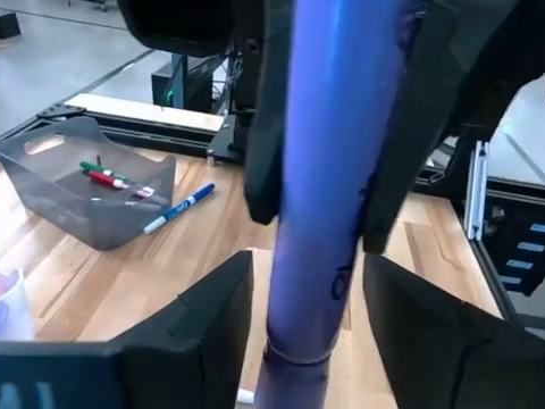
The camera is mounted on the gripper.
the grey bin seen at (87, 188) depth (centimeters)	53.2
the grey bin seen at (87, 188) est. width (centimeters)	21.7
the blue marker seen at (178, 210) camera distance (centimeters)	51.0
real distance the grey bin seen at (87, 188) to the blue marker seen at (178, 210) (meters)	0.144
